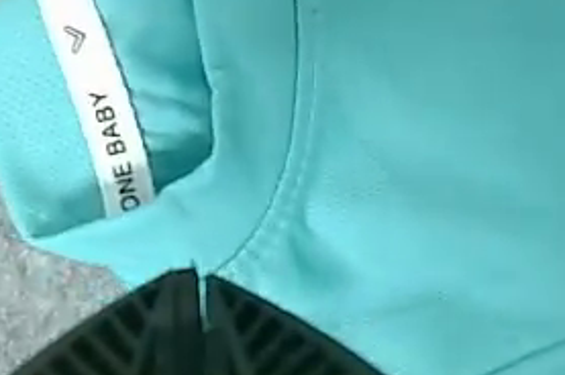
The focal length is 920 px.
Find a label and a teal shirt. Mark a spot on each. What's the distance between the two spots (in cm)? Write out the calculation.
Label: pixel (80, 39), depth ≈ 17.5 cm
Teal shirt: pixel (510, 33), depth ≈ 18.7 cm
Difference in the image plane ≈ 8.5 cm
Depth difference = 18.7 − 17.5 = 1.2 cm
Distance = √(difference in the image plane² + depth difference²) = √(8.5² + 1.2²) = 8.6 cm
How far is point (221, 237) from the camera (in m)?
0.18
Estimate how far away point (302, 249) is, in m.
0.18
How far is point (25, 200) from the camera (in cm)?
18.1
